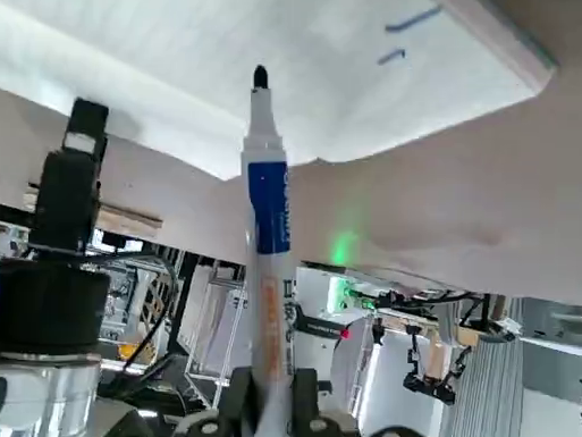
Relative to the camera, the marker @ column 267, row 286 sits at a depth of 13.1 centimetres.
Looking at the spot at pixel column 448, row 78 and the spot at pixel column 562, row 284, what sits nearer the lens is the spot at pixel column 448, row 78.
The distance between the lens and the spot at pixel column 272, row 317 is 13.1 centimetres.
